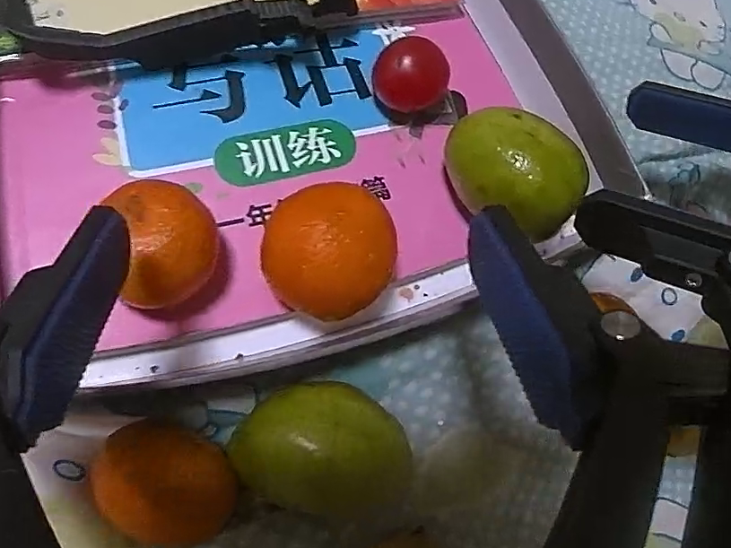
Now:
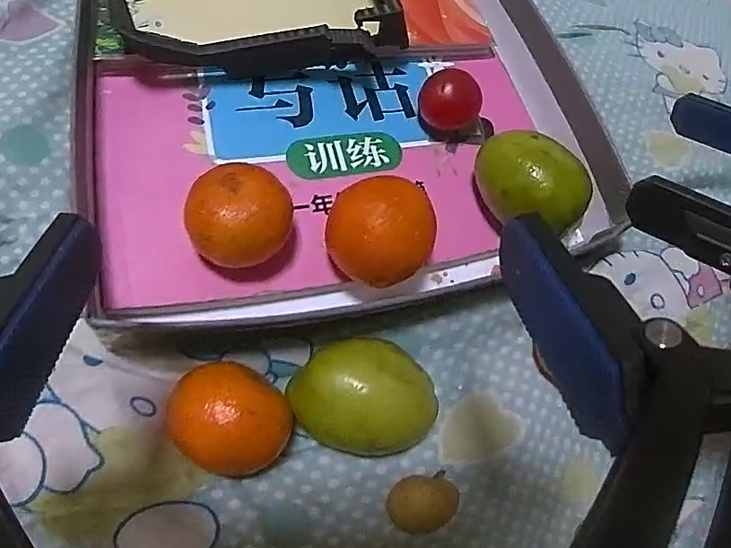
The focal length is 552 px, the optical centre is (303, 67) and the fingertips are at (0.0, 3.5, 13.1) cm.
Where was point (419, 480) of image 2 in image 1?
[396, 538]
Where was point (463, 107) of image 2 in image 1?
[426, 82]
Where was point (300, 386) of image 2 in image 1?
[242, 442]
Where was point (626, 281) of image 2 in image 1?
[631, 279]
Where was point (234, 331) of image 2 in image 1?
[158, 382]
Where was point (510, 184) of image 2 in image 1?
[489, 179]
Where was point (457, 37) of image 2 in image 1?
out of view
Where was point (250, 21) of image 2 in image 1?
[166, 0]
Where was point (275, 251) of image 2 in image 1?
[202, 282]
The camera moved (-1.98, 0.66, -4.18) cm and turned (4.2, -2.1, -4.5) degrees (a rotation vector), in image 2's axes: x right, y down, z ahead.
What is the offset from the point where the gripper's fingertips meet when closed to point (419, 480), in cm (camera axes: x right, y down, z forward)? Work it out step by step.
In image 1: (396, 538)
Lens distortion: too large to triangulate
Depth by eye ≈ 14.3 cm
Right of the camera ≈ 3.9 cm
Down from the camera ≈ 13.8 cm
Offset = (right, down, depth) - fingertips = (3.9, 13.8, 14.3) - (0.0, 3.5, 13.1) = (3.9, 10.3, 1.2) cm
Between the fingers? no
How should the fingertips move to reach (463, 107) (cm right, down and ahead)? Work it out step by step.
In image 1: (426, 82)
Lens distortion: small
With the camera's turn undone = (426, 82) rotated by (-4.2, 2.1, 4.5) degrees = (445, 133)
Disparity in y = 133 - 107 = 26 px
Pixels from centre = 133 - 67 = 66 px
Depth = (focal length × move down - pixels from centre × move ahead) / disparity = (552 × 0.66 - 66 × (-4.18)) / 26 = (364.32 - (-275.88)) / 26 = 640.2 / 26 = 24.6 cm
Right of the camera ≈ 7.3 cm
Down from the camera ≈ 1.8 cm
Offset = (right, down, depth) - fingertips = (7.3, 1.8, 24.6) - (0.0, 3.5, 13.1) = (7.3, -1.7, 11.5) cm
Between the fingers? no
